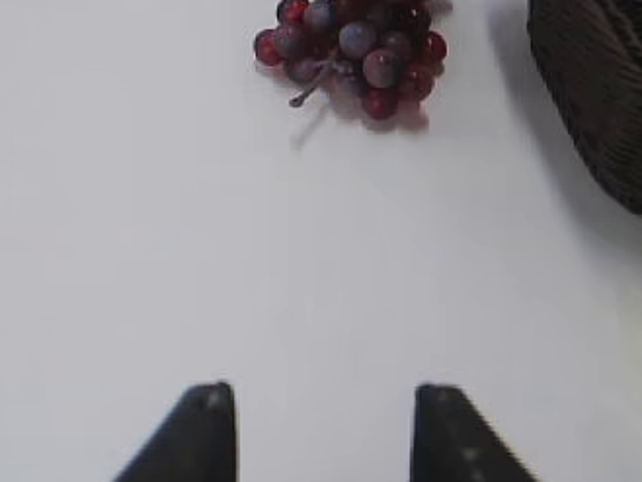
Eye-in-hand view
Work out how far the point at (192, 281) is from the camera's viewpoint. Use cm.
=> It's roughly 38.3 cm from the lens.
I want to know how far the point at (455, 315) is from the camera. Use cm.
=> It's roughly 39.1 cm from the lens.
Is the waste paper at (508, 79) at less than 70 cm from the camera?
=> I'd need a view that shows the waste paper, and this one doesn't.
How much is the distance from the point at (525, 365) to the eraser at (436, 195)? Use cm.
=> This photo doesn't show any eraser.
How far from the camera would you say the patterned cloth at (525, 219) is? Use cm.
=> This photo doesn't show any patterned cloth.
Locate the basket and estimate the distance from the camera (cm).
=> (617, 55), 37.0 cm
